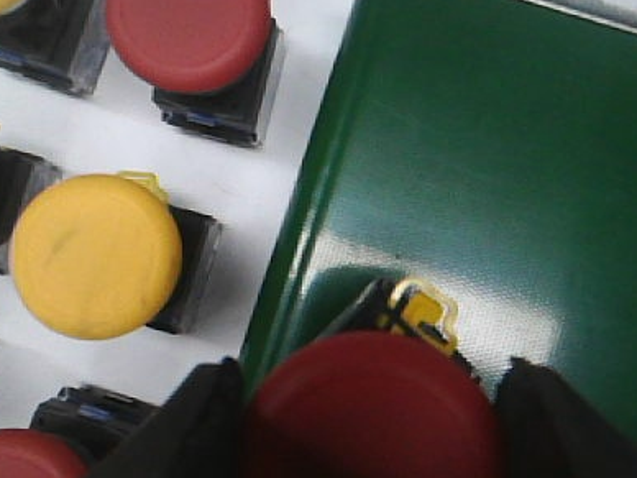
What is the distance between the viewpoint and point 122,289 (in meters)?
0.187

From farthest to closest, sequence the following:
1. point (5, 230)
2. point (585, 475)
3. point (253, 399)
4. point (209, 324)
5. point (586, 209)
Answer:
1. point (209, 324)
2. point (5, 230)
3. point (586, 209)
4. point (253, 399)
5. point (585, 475)

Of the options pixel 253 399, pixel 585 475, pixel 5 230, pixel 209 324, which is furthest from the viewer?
pixel 209 324

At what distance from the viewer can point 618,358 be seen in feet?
0.610

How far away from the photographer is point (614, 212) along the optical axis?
0.189 meters

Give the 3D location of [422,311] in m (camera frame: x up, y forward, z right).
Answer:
(-0.017, 0.183, 0.024)

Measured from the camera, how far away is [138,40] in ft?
0.626

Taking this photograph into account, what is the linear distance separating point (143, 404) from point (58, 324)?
72 mm

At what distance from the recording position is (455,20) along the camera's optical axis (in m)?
0.194

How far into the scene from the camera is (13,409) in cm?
26.0

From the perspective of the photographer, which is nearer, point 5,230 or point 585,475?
point 585,475

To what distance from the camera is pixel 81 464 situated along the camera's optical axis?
0.188m

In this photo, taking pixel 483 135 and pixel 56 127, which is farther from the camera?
pixel 56 127

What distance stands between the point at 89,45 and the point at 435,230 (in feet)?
0.422

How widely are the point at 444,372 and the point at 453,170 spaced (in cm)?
8.4

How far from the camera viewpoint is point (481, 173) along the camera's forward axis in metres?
0.191

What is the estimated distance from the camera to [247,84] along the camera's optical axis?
0.225m

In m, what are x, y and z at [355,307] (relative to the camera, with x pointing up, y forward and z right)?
(-0.015, 0.177, 0.008)

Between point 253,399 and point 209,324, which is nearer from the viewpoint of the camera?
point 253,399

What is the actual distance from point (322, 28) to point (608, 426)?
19.4 centimetres

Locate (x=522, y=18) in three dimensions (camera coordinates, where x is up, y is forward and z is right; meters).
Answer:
(0.053, 0.193, 0.050)

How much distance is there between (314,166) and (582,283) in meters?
0.070

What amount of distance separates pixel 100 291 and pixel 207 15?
68mm
